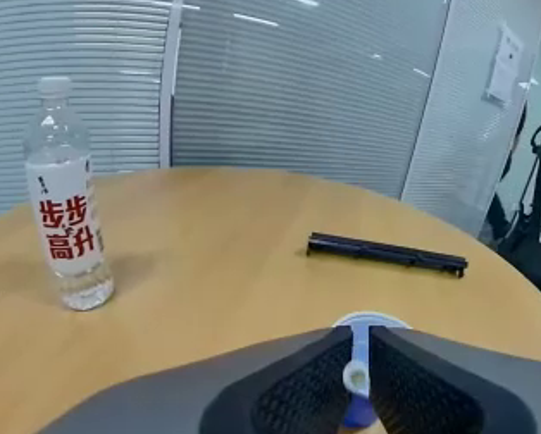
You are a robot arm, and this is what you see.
If I'm looking through this camera, how far away is the surface at (271, 297)? I need it in cm.
Answer:
32.3 cm
does the surface at (409, 64) sit further than 40 cm away from the lens
True or false?
Answer:
true
which of the surface at (441, 217) and the surface at (264, 197) does the camera see from farther away
Answer:
the surface at (441, 217)
Of the surface at (510, 164) and the surface at (198, 124), which lies nearer to the camera?
Answer:
the surface at (198, 124)
In this picture, how far from the camera is the surface at (309, 142)? I need it in cm.
Answer:
97.3 cm
What is the Euclidean distance between the surface at (198, 124) and the surface at (271, 297)? I need it in cm.
Answer:
70.1 cm
